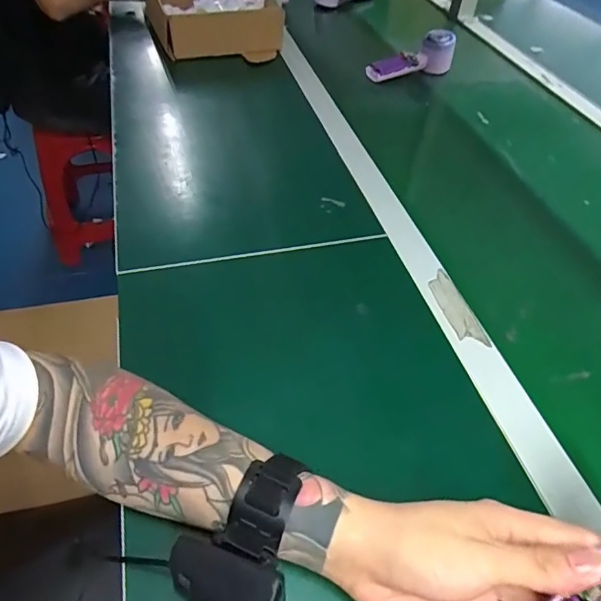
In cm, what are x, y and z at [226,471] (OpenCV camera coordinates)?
(-4.7, 10.7, 30.0)

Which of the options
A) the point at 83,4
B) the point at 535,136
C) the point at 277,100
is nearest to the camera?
the point at 277,100

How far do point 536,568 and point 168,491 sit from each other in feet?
0.702

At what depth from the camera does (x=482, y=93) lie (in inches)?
30.17

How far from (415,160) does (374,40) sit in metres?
0.331

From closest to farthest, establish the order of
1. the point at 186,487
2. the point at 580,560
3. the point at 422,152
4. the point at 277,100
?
the point at 580,560 < the point at 186,487 < the point at 277,100 < the point at 422,152

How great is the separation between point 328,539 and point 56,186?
1.316 m

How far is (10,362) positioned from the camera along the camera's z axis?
0.961ft

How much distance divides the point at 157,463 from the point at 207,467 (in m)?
0.032

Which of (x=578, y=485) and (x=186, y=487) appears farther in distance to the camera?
(x=578, y=485)

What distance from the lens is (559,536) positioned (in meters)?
0.279

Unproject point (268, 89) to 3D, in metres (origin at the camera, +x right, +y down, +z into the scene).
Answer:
(-0.048, -0.311, 0.691)

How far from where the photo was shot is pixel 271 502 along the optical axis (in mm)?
287

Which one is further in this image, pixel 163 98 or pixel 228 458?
pixel 163 98

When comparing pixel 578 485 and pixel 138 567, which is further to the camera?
pixel 578 485

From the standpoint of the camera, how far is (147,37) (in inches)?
32.94

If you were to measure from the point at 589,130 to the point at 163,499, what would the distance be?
0.757 m

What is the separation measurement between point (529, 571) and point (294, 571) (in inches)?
5.31

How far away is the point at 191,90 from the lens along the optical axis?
0.734 meters

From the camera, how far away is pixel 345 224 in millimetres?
718

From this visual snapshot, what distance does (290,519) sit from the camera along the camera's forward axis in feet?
0.947

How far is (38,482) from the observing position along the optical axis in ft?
2.545

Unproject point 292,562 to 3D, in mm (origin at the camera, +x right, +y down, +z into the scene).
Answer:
(-5, 164, 302)
